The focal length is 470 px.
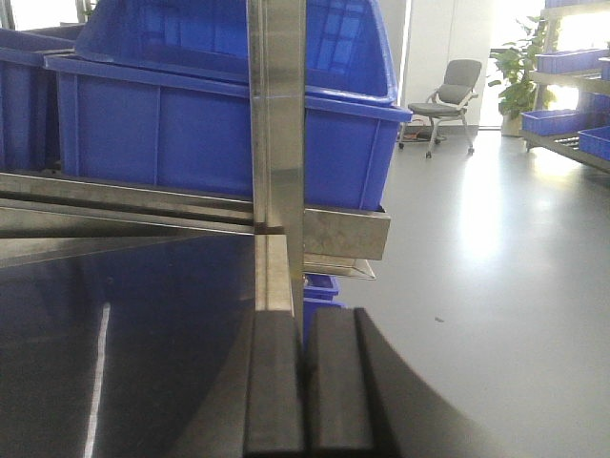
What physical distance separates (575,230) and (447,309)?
1385 millimetres

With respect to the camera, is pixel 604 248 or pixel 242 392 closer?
pixel 242 392

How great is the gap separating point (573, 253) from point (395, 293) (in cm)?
111.2

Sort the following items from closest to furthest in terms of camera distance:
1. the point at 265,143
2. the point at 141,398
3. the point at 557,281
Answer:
the point at 141,398 < the point at 265,143 < the point at 557,281

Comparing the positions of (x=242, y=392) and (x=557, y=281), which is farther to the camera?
(x=557, y=281)

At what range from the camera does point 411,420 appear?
0.073 meters

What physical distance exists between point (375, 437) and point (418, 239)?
2.688 metres

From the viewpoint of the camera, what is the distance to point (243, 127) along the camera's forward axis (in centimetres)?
63.8

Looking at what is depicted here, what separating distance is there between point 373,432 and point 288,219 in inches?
20.88

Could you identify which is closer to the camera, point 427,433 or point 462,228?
point 427,433

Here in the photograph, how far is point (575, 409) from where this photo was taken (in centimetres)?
137.3

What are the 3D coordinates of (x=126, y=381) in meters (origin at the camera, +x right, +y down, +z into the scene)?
(-0.125, 0.120, 0.340)

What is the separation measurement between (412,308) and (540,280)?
70.3 cm

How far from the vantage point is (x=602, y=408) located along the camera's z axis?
54.06 inches

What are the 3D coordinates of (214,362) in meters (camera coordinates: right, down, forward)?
(-0.066, 0.115, 0.364)

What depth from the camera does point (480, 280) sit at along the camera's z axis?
7.200ft

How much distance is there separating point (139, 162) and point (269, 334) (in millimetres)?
588

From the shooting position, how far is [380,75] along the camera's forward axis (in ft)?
2.423

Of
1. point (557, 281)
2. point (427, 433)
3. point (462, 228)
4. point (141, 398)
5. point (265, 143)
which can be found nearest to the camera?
point (427, 433)

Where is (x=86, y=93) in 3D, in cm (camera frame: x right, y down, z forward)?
(-27.2, -15.0, 60.3)

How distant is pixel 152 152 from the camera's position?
63.7cm

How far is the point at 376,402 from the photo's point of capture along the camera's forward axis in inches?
3.18

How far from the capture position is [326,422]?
0.262 feet
